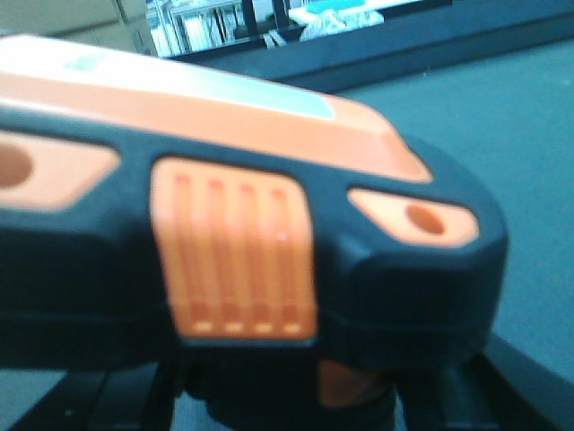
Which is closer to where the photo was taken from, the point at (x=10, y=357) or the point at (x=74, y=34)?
the point at (x=10, y=357)
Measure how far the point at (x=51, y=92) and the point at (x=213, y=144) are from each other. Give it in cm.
2.3 centimeters
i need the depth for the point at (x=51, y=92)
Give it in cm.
6.0 centimeters
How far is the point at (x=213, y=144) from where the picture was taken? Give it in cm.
6.2 centimeters
